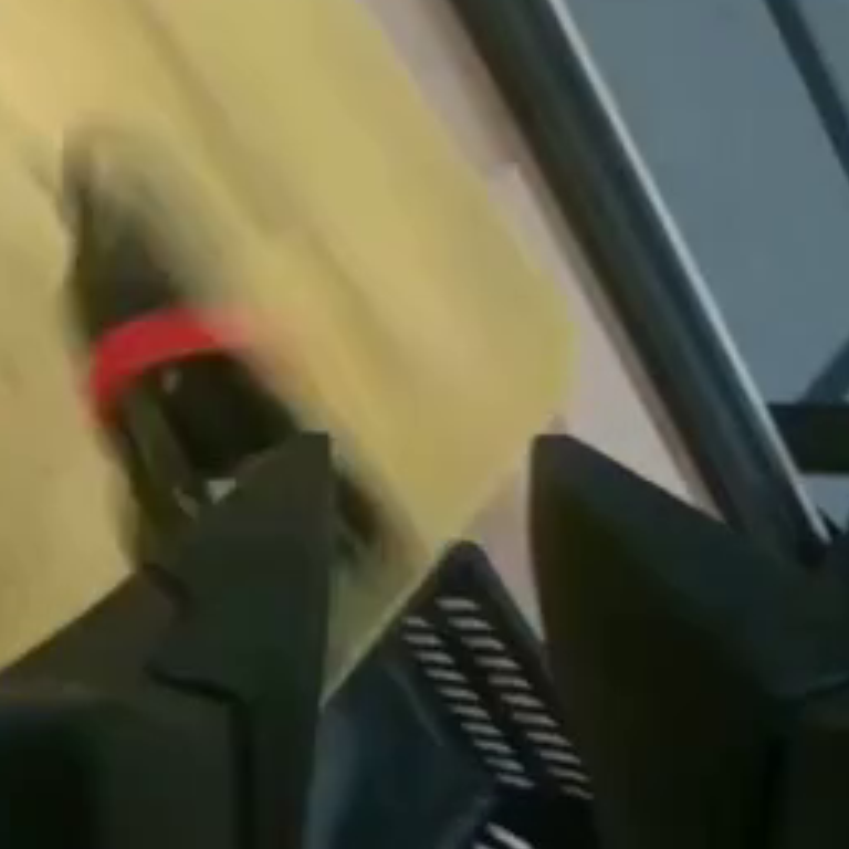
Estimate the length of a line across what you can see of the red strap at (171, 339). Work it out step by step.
Real span ~ 4.0 cm
Opposite edges: (87, 385), (219, 315)
Apparent span = sqrt((219 - 87)**2 + (385 - 315)**2) = 149 px
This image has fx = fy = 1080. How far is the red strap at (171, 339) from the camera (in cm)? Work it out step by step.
Depth = focal length * real span / apparent span = 1080 * 4.0 / 149 = 29.0 cm
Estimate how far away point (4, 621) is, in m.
0.26
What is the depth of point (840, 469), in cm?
41.7
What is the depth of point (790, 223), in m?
1.75
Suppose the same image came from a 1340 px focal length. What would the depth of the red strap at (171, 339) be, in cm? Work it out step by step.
Depth = focal length * real span / apparent span = 1340 * 4.0 / 149 = 36.0 cm
